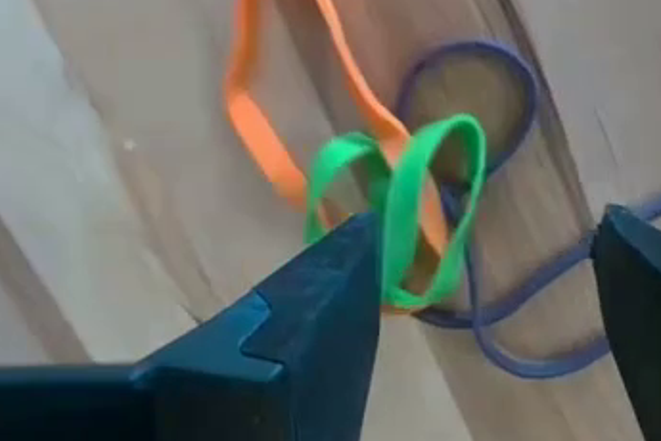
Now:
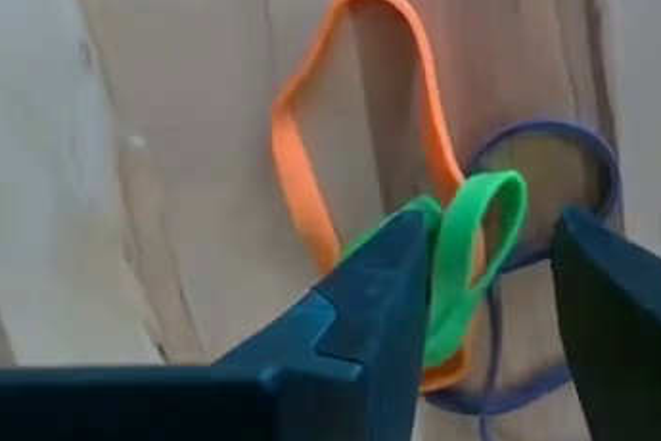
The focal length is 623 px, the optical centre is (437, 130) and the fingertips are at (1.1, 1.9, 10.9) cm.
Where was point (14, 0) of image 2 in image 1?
[2, 48]
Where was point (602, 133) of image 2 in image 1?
[517, 44]
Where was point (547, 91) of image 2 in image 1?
[456, 16]
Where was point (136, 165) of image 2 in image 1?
[133, 163]
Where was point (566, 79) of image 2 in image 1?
[471, 2]
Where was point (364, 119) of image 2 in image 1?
[302, 75]
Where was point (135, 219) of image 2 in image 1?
[143, 209]
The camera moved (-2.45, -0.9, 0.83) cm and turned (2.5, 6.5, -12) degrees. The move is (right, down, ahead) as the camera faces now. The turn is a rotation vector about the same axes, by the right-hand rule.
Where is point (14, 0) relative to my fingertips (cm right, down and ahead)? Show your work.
Same point in image 1: (2, 48)
Lens distortion: small
Without the rotation = (2, 48) rotated by (-2.5, -6.5, 12) degrees = (-81, -34)
Parallax in x = -81 - 14 = -95 px
Pixels from centre = -81 - 437 = -518 px
Depth = (focal length * move right - pixels from centre * move ahead) / parallax = (623 * (-2.45) - (-518) * 0.83) / (-95) = (-1526.35 - (-429.94)) / (-95) = -1096.41 / (-95) = 11.5 cm
Right of the camera = (x - centre x) * depth / focal length = (14 - 437) * 11.5 / 623 = -7.8 cm
Down from the camera = (y - centre y) * depth / focal length = (0 - 130) * 11.5 / 623 = -2.4 cm
Offset = (right, down, depth) - fingertips = (-7.8, -2.4, 11.5) - (1.1, 1.9, 10.9) = (-8.9, -4.3, 0.6) cm
Is that point where the fingertips would close? no
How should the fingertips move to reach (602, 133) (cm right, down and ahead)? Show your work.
Same point in image 1: (517, 44)
Lens distortion: small
Without the rotation = (517, 44) rotated by (-2.5, -6.5, 12) degrees = (459, 83)
Parallax in x = 459 - 602 = -143 px
Pixels from centre = 459 - 437 = 22 px
Depth = (focal length * move right - pixels from centre * move ahead) / parallax = (623 * (-2.45) - 22 * 0.83) / (-143) = (-1526.35 - 18.26) / (-143) = -1544.61 / (-143) = 10.8 cm
Right of the camera = (x - centre x) * depth / focal length = (602 - 437) * 10.8 / 623 = 2.9 cm
Down from the camera = (y - centre y) * depth / focal length = (133 - 130) * 10.8 / 623 = 0.1 cm
Offset = (right, down, depth) - fingertips = (2.9, 0.1, 10.8) - (1.1, 1.9, 10.9) = (1.8, -1.8, -0.1) cm
Is that point where the fingertips would close? maybe
